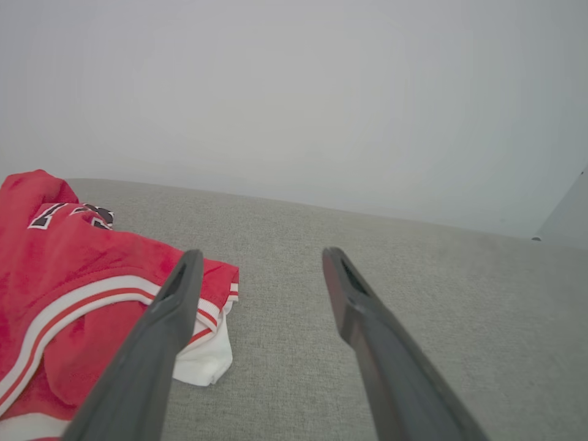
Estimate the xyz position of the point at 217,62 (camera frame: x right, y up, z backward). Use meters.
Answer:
(-0.121, 0.251, -0.459)

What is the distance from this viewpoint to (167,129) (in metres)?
0.505

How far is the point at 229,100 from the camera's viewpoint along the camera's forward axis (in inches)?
19.36

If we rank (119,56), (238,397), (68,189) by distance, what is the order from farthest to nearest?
(119,56)
(68,189)
(238,397)

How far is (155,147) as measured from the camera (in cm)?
52.0

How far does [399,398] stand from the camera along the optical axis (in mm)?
61

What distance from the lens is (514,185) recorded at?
64.7 cm

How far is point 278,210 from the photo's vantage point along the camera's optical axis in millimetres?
422

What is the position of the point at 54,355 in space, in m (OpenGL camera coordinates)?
(-0.134, -0.076, -0.155)

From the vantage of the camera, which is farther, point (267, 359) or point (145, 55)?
point (145, 55)

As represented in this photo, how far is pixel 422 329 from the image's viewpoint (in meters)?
0.284

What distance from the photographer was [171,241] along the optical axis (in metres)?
0.321

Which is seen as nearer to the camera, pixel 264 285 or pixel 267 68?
pixel 264 285

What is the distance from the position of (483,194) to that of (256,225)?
51.5 cm

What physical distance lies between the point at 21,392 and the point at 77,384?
0.038 metres

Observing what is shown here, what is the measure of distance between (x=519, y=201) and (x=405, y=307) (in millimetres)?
532

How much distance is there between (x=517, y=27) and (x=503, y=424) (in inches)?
22.05
